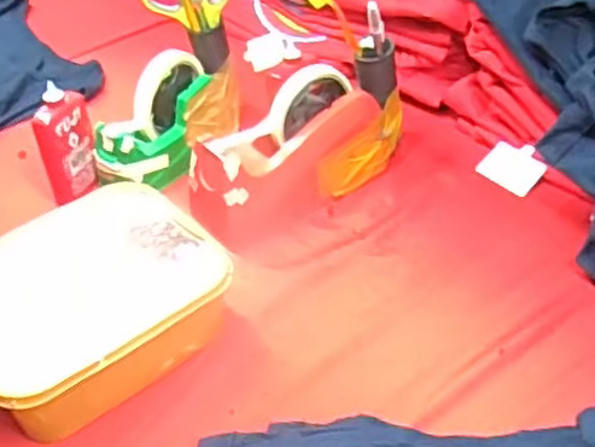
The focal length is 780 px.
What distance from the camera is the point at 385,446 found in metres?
0.511

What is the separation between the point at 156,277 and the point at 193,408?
0.103 metres

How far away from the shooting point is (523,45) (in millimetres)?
675

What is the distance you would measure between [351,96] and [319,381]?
0.276m

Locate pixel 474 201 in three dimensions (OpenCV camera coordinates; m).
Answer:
(0.167, -0.021, 0.731)

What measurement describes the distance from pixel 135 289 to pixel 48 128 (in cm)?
21.7

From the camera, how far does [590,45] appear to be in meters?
0.658

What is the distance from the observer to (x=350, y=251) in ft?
2.255

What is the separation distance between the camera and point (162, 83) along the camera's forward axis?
771mm

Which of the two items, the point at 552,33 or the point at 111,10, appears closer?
the point at 552,33

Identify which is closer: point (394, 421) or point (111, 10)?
point (394, 421)

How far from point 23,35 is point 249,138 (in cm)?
50.7

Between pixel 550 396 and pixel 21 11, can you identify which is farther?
pixel 21 11

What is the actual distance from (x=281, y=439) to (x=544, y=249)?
0.973 feet

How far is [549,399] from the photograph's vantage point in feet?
1.838

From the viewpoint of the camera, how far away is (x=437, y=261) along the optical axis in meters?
0.676

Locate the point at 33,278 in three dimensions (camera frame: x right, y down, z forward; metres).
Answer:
(-0.203, 0.042, 0.594)

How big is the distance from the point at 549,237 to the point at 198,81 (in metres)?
0.377

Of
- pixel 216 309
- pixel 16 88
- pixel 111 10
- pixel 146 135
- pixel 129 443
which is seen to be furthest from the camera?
pixel 111 10

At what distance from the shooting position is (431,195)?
0.740 meters

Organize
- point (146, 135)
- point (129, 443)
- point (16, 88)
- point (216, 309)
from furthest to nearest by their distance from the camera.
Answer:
point (16, 88), point (146, 135), point (216, 309), point (129, 443)

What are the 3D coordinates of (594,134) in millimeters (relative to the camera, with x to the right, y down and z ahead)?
(235, -70, 618)

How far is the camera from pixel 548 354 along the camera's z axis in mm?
595
